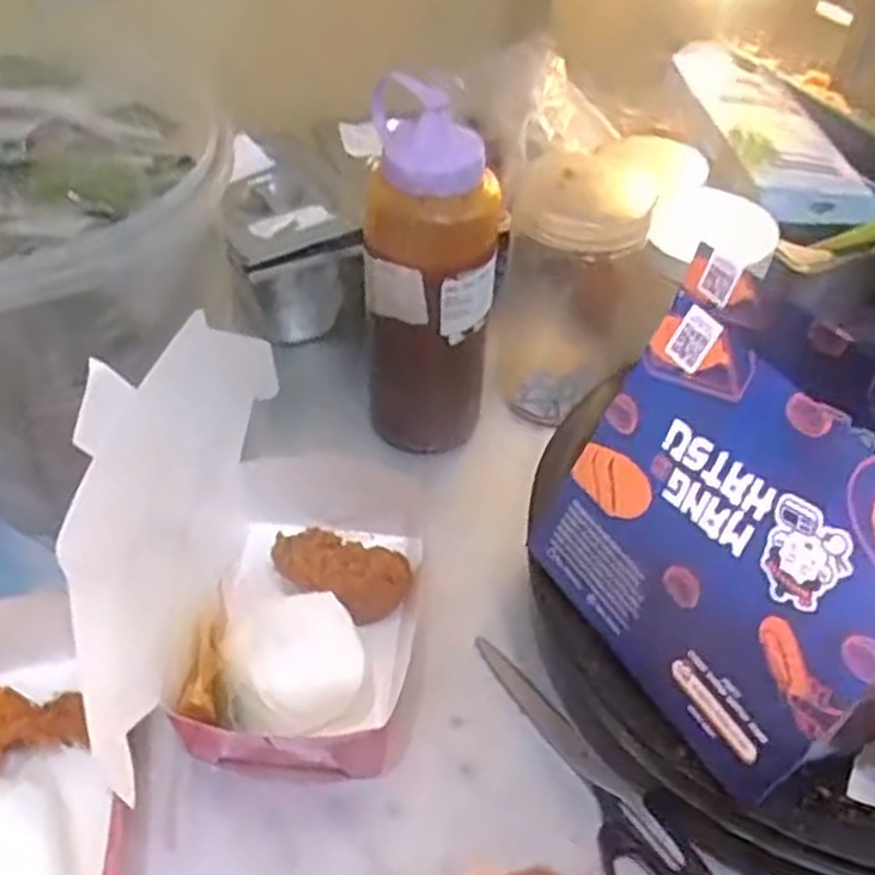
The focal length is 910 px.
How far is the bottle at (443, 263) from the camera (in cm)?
59.4
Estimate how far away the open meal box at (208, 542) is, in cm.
49.7
